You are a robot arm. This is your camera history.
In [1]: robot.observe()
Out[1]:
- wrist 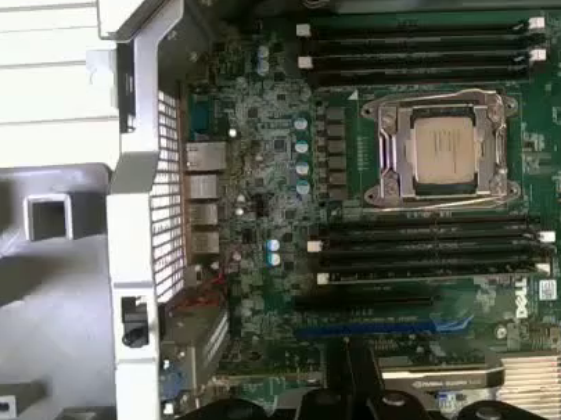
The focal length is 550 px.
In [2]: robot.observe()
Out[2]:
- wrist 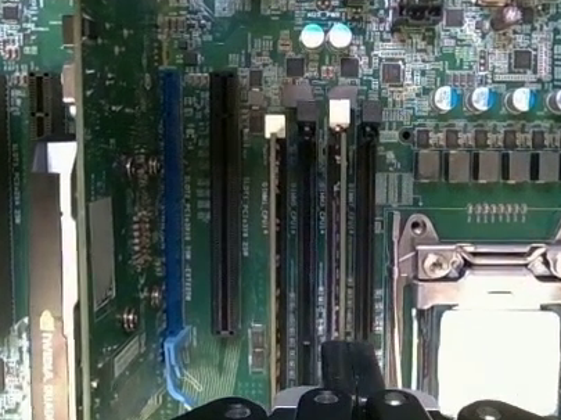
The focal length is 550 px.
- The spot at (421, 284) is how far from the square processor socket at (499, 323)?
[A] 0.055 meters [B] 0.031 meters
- B
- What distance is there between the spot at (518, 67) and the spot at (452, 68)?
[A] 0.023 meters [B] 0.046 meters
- A
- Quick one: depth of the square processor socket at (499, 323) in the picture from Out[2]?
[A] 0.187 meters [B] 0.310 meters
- A
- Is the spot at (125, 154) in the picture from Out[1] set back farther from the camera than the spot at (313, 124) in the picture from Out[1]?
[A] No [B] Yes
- A
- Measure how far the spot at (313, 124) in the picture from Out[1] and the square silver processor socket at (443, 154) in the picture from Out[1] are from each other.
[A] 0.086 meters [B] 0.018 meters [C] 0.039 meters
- A
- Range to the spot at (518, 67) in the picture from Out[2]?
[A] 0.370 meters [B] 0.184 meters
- B
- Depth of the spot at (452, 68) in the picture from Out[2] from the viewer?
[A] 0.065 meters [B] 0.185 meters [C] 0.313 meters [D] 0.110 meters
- B
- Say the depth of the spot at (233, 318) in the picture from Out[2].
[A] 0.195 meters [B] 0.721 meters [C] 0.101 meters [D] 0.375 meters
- A
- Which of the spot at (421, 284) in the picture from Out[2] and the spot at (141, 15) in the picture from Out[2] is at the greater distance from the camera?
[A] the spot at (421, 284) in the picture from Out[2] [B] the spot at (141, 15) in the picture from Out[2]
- A
